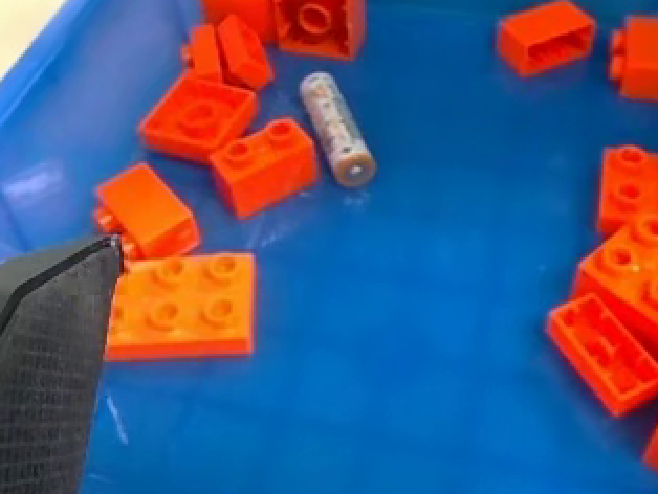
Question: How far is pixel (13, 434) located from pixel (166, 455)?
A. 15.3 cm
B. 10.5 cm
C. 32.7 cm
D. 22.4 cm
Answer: A.

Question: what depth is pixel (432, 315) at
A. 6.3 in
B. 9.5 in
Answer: B.

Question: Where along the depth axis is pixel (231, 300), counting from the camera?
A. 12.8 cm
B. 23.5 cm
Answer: B.

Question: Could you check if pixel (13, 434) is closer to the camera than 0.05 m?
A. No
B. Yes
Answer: A.

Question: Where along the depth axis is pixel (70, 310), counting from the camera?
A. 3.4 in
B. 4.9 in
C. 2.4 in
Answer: A.

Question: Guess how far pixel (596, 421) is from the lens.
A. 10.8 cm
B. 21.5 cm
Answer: B.

